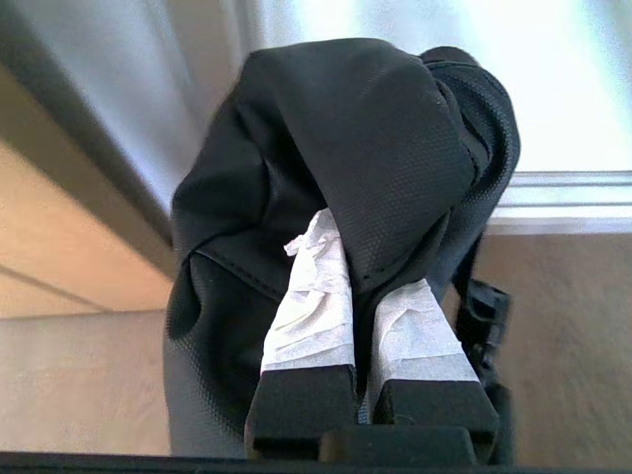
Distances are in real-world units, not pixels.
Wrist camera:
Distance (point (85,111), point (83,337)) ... 49 centimeters
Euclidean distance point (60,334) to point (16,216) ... 48 centimeters
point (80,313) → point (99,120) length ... 44 centimeters
